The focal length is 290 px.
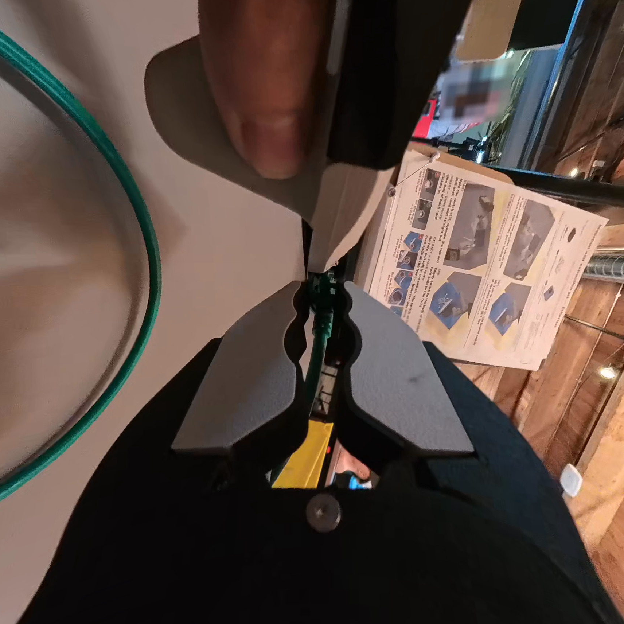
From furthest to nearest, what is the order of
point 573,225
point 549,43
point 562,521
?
point 549,43, point 573,225, point 562,521

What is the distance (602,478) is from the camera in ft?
9.130

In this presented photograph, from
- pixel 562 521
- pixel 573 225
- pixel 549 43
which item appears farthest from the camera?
pixel 549 43

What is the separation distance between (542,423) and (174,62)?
530.6 cm

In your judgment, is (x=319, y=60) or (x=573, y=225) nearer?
(x=319, y=60)

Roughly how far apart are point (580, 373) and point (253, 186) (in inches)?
200.67

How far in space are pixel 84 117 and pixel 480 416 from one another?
169mm

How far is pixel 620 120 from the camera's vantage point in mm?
3537

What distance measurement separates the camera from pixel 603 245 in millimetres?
3116

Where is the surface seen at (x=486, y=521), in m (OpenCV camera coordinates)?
(0.029, 0.035, 0.049)

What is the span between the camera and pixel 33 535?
157 millimetres

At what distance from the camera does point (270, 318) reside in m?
0.105

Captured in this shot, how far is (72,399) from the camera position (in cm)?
15.6

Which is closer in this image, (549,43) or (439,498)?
(439,498)

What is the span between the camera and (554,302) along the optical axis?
544mm

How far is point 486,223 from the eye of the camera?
0.448 m

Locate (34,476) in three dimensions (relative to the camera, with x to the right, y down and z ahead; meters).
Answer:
(-0.127, 0.075, 0.142)

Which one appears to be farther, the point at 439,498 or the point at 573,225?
the point at 573,225

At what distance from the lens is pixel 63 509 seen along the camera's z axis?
170 millimetres

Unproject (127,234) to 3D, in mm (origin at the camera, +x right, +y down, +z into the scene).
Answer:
(-97, -42, 160)

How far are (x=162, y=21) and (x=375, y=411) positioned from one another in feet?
0.669

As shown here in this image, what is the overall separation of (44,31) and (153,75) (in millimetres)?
86

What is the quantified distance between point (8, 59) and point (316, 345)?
0.460 ft
